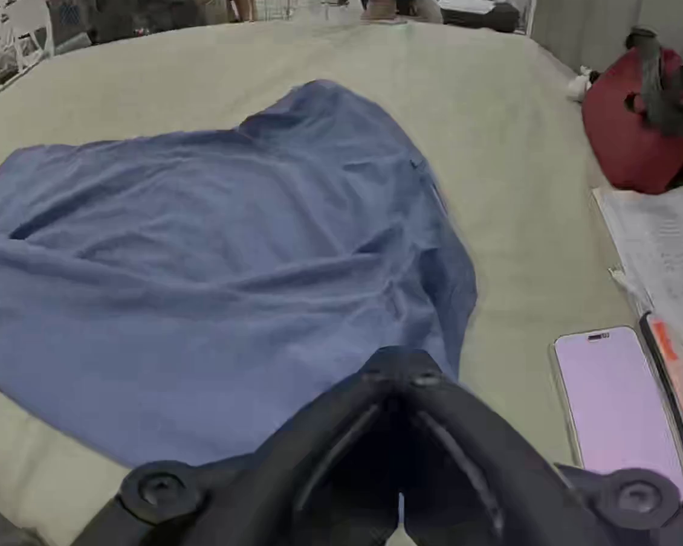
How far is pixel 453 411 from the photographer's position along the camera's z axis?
76 millimetres

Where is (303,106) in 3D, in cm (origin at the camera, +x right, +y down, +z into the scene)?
(-5.2, -19.7, 38.3)

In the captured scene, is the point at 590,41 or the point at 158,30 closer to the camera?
the point at 590,41

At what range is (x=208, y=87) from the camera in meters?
0.486

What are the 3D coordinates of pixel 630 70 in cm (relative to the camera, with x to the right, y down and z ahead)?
(37.0, -24.8, 27.6)

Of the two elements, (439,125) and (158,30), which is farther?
(158,30)

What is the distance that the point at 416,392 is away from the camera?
85 mm

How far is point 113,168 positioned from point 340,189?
27.9 centimetres

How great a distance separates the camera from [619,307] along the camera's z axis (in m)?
0.212

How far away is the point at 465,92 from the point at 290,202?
0.344 metres

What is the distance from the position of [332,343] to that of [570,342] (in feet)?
0.528

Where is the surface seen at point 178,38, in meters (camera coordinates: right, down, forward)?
(-0.497, -0.610, 0.751)

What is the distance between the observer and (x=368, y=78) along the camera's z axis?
0.483 meters

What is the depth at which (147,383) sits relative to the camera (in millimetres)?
209

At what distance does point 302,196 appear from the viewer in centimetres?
29.9

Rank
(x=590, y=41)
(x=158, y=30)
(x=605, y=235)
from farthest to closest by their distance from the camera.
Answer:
(x=158, y=30) > (x=590, y=41) > (x=605, y=235)

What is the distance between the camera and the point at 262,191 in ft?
1.012

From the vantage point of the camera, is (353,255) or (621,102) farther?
(621,102)

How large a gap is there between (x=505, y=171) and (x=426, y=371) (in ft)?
0.997

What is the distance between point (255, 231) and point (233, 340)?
96 mm

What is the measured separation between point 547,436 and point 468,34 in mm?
901

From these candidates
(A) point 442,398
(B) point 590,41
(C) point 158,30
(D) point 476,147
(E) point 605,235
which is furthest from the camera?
(C) point 158,30

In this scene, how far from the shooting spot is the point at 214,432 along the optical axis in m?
0.191
